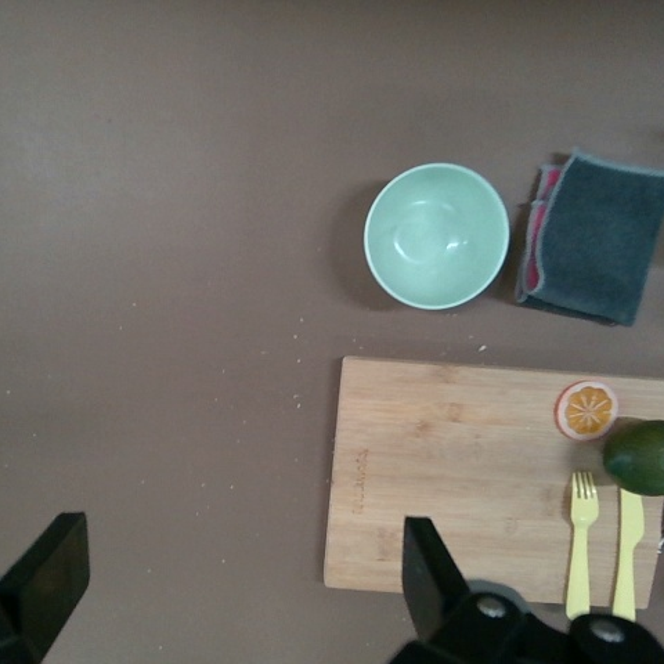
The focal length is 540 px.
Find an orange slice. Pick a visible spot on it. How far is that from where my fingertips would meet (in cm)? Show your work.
Where the fingertips would meet: pixel (250, 529), depth ~ 16.4 cm
Orange slice: pixel (588, 404), depth ~ 49.7 cm
Forward = object depth - fingertip depth = 49.7 - 16.4 = 33.3 cm
Right of the fingertips ~ 29.4 cm
Down from the fingertips ~ 0.6 cm
Distance = sqrt(forward**2 + right**2 + down**2) = sqrt(33.3**2 + 29.4**2 + 0.6**2) = 44.4 cm
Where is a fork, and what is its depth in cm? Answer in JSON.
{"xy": [584, 498], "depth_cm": 50.6}
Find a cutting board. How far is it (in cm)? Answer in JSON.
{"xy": [458, 446], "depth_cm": 51.1}
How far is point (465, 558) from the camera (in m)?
0.53
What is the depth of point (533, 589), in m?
0.53
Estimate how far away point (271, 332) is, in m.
0.51
